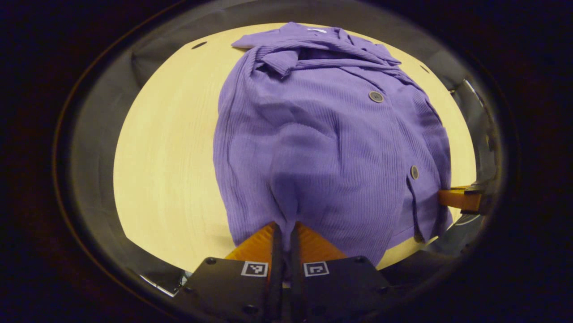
- The table at (165,170) is how far from the camera? Measure in cm. Digits only.
= 14.9
- How far does the point at (267,171) lie from the point of view of this shot? Measure in cm. Digits only.
= 13.3
- If you stretched a string from the point at (224,129) straight to the purple shirt at (331,148), how long would it be? Measure in cm. Digits only.
= 11.5
- In this image, is the purple shirt at (331,148) over 30 cm away from the camera? Write 1 for yes and 0 for no.
= 0
